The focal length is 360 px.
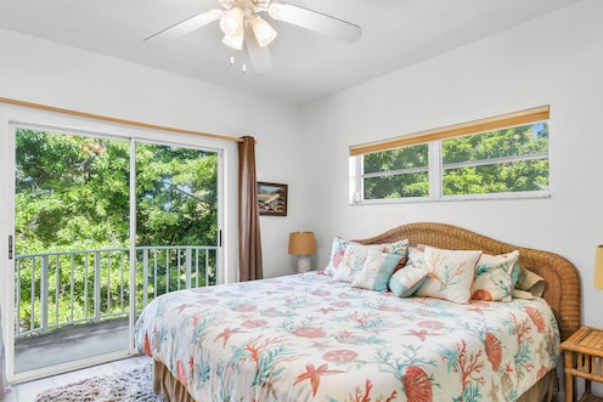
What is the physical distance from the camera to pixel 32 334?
3755 mm

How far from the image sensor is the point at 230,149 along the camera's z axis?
153 inches

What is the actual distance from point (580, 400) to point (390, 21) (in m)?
2.69

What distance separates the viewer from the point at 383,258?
109 inches

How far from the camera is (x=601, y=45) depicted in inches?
90.3

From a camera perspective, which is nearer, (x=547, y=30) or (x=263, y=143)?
(x=547, y=30)

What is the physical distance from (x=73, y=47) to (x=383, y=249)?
3009 mm

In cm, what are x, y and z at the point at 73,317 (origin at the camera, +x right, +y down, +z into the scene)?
(-256, 131, 405)

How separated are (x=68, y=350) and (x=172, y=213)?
162 centimetres

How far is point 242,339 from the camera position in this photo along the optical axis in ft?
5.35

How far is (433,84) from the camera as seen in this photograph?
10.4ft

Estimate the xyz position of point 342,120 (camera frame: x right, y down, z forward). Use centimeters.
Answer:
(44, -86, 398)

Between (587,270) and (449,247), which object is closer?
(587,270)

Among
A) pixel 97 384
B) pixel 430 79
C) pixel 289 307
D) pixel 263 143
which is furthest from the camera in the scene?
pixel 263 143

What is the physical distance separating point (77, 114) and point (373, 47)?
95.9 inches

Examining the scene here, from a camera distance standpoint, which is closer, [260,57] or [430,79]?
[260,57]

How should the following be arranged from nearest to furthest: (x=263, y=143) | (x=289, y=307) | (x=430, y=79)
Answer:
(x=289, y=307) < (x=430, y=79) < (x=263, y=143)

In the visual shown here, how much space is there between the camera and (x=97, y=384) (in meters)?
2.60

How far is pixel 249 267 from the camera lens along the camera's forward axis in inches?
147

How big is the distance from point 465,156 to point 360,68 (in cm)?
123

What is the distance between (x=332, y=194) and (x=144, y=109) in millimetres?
2054

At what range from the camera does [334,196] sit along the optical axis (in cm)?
403

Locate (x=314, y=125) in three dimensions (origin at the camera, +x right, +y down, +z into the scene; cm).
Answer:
(15, -88, 432)
